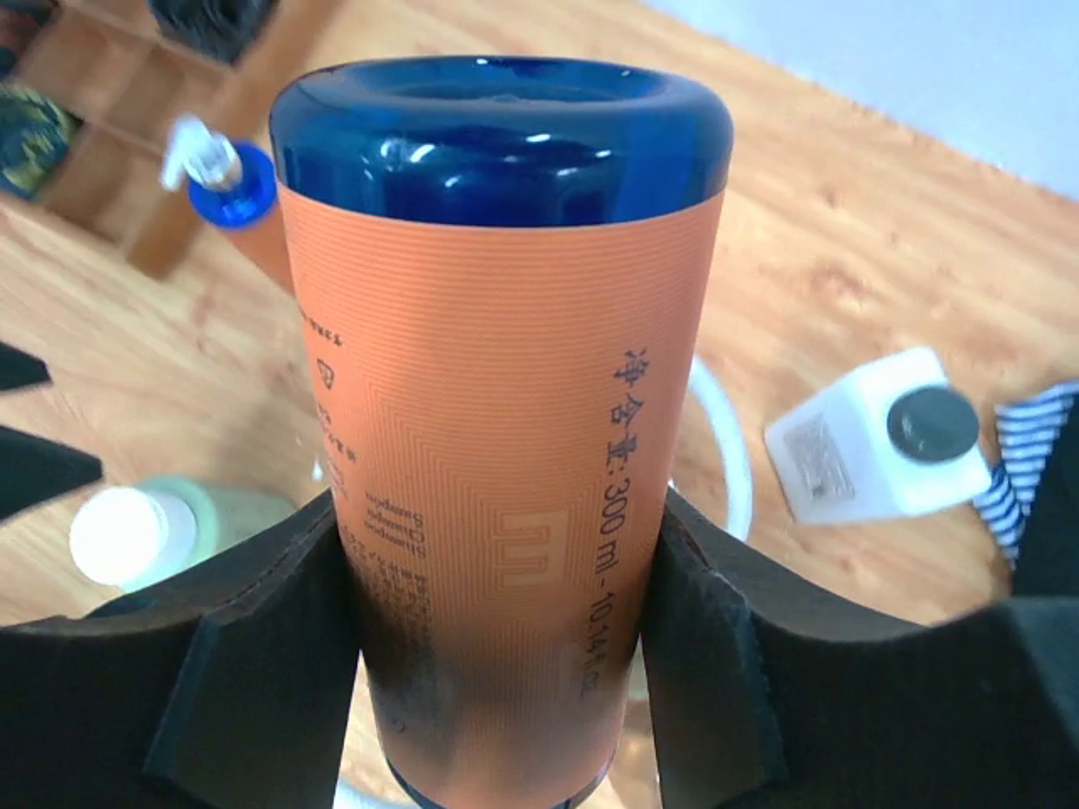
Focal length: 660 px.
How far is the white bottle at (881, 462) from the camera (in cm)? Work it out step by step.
True size: about 7.3 cm
Opposite edges: (851, 370), (899, 516)
Apparent size = sqrt((899 - 851)^2 + (516 - 370)^2) = 154 px
Distance = focal length * true size / apparent size = 660 * 7.3 / 154 = 31.3 cm
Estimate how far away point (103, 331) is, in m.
0.527
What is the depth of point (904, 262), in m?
0.495
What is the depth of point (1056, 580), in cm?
40.5
